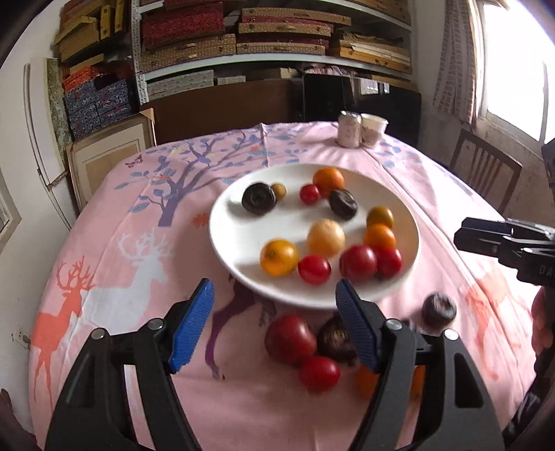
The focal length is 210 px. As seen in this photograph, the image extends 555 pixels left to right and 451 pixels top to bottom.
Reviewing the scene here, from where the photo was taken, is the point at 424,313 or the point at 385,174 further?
the point at 385,174

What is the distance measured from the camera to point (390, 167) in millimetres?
423

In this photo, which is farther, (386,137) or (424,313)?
(386,137)

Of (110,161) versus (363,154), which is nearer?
(363,154)

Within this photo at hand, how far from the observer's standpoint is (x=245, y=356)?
15.8 cm

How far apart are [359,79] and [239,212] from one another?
4.199ft

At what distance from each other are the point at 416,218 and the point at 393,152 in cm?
28.3

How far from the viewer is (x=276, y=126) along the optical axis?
647 mm

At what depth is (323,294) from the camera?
19.3 cm

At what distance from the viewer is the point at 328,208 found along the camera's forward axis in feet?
0.978

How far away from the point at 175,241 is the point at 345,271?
212 millimetres

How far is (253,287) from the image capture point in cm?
17.3

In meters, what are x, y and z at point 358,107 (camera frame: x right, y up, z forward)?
(0.525, 0.755, 1.102)

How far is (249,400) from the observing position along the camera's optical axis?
5.02 inches

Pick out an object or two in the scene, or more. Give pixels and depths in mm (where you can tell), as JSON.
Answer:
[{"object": "small red tomato", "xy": [319, 374], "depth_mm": 125}, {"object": "pale yellow fruit", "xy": [325, 237], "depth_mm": 214}, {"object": "large red tomato", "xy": [289, 339], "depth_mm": 137}, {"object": "white plate", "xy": [242, 239], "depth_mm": 250}, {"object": "wooden chair", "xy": [484, 170]}]

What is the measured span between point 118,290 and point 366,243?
293 millimetres

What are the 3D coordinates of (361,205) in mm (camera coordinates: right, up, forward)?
(130, 35, 302)

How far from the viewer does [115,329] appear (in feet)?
0.524
